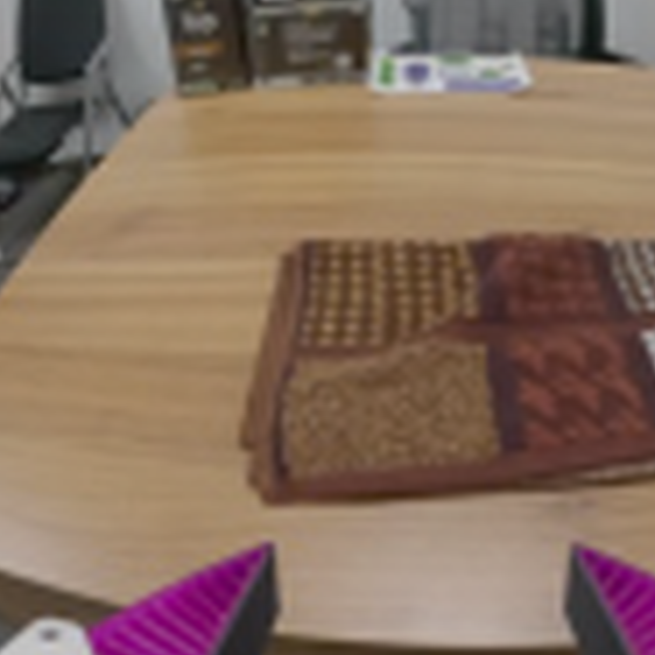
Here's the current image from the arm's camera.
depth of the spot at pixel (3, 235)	2002 mm.
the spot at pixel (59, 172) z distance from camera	2265 mm.
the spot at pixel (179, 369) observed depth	391 mm.
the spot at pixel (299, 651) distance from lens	281 mm.
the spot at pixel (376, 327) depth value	378 mm.
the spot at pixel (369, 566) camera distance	280 mm.
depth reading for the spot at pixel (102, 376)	395 mm.
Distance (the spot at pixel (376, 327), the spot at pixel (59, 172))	2282 mm.
